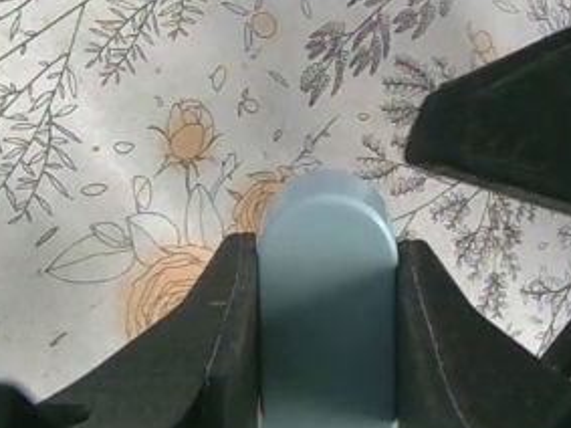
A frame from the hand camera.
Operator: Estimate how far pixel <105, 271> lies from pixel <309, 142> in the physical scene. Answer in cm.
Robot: 8.2 centimeters
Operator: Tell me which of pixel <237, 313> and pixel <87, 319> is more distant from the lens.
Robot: pixel <87, 319>
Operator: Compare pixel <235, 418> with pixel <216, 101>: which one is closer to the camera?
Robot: pixel <235, 418>
